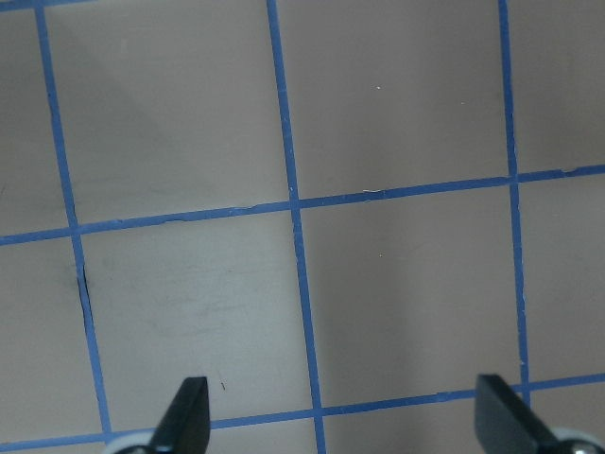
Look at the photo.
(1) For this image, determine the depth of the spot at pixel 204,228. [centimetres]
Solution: Roughly 48.0 cm
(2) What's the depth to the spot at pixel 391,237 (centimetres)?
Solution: Roughly 48.4 cm
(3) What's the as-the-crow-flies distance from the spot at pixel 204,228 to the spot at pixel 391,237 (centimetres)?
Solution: Roughly 20.7 cm
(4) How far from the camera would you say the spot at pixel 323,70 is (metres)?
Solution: Roughly 0.466 m
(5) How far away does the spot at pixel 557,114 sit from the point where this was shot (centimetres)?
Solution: Roughly 47.5 cm
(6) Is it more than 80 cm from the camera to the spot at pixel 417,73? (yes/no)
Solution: No
